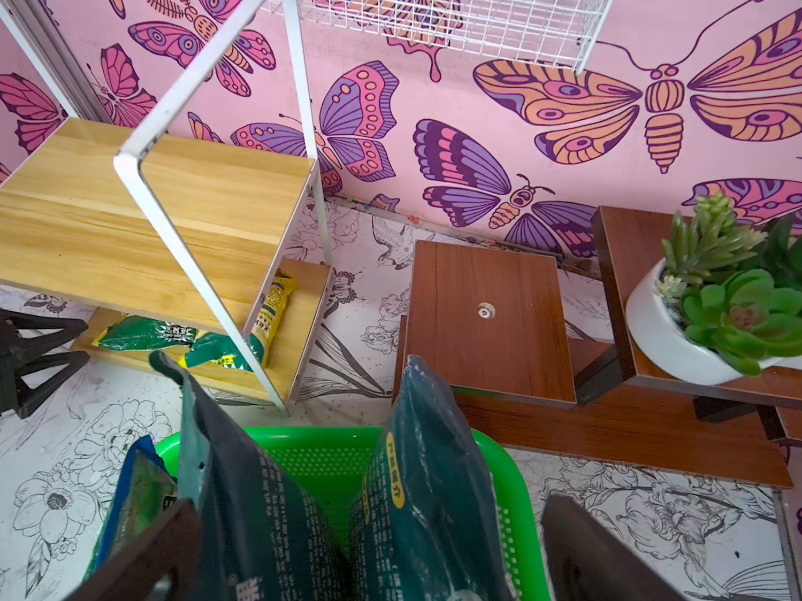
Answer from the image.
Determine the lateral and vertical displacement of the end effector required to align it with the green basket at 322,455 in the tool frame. Left by 53 millimeters, down by 196 millimeters.
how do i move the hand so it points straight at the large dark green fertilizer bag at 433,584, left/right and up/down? Right by 23 millimeters, down by 64 millimeters.
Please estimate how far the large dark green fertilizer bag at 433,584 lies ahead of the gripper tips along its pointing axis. 20 millimeters.
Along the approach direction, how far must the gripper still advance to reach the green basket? 206 millimeters.
